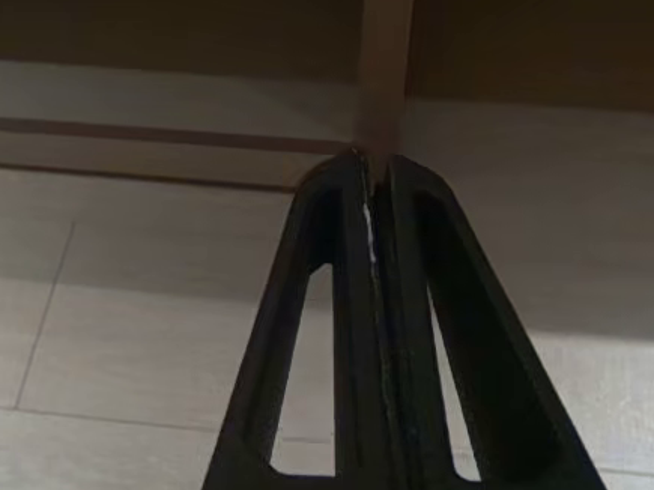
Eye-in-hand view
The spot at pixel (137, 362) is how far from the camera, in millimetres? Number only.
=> 830
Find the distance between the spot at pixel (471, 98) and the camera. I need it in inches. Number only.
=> 39.6
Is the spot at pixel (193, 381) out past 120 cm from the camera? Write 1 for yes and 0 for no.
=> 0
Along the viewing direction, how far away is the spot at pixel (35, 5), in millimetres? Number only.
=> 981
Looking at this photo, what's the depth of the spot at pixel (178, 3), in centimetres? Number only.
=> 98.1
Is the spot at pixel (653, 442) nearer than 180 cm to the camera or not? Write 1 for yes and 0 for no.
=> 1
